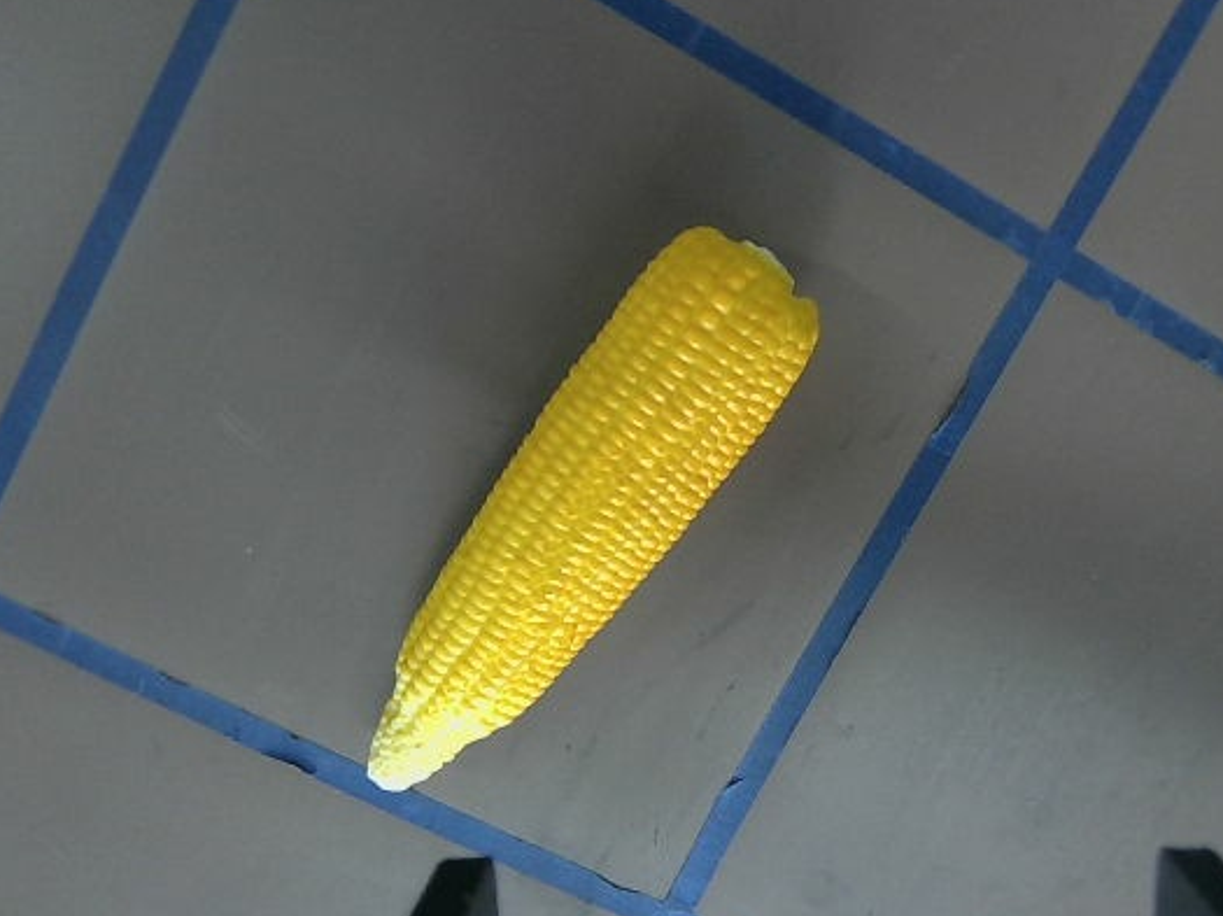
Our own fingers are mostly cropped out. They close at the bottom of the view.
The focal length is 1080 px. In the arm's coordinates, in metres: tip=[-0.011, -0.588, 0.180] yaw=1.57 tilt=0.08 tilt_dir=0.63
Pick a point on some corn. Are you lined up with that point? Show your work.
Corn: pixel (704, 348)
Going straight down, the gripper lands at: (748, 586)
Offset right in the picture ≈ -0.014 m
Offset up in the picture ≈ 0.074 m
Picture right, in the arm's axes = (cos(yaw), sin(yaw)) = (cos(1.57), sin(1.57)) = (0.001, 1.000)
Picture up, in the arm's axes = (-sin(yaw), cos(yaw)) = (-1.000, 0.001)
Move = offset right × picture right + offset up × picture up = -0.014 × (0.001, 1.000) + 0.074 × (-1.000, 0.001) = (-0.074, -0.014) m
Goal = tip + move = (-0.011, -0.588) + (-0.074, -0.014) = (-0.085, -0.602) m
Length of the move = √((-0.074)² + (-0.014)²) = 0.075 m
Lined up (within 0.02 m)? 0.075 ≥ 0.02, so no
